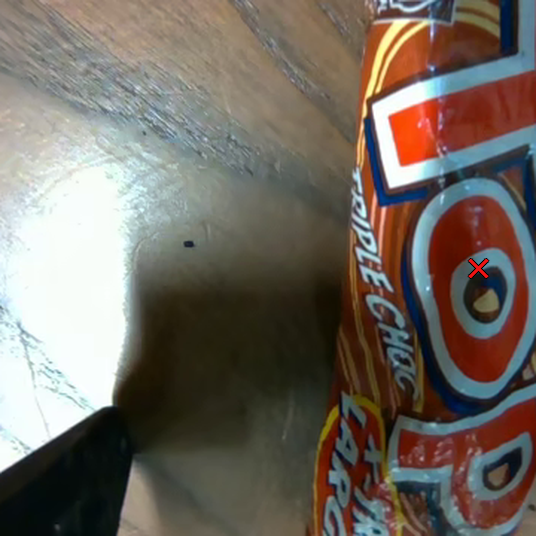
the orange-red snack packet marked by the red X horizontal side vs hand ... right
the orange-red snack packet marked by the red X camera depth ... 6.2 centimeters
